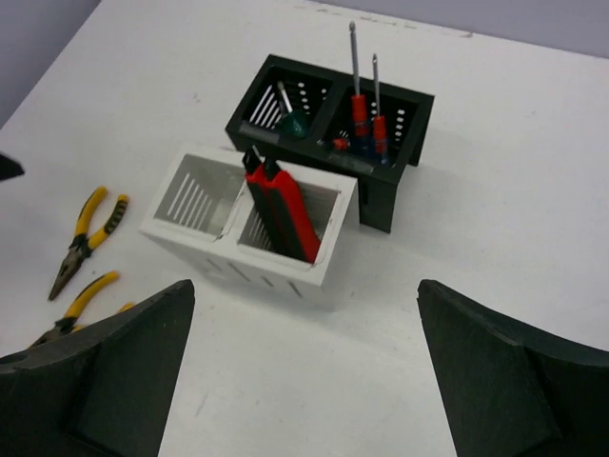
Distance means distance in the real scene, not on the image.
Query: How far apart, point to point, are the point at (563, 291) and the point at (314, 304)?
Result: About 27.3 cm.
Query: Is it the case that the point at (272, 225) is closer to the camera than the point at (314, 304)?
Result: Yes.
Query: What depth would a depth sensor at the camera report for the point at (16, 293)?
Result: About 49.3 cm.
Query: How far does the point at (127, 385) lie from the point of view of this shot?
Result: About 9.5 cm.
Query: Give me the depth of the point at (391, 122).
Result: About 39.9 cm.
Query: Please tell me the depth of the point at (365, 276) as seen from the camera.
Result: About 43.9 cm.
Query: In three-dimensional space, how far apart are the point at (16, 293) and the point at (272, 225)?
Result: About 39.1 cm.
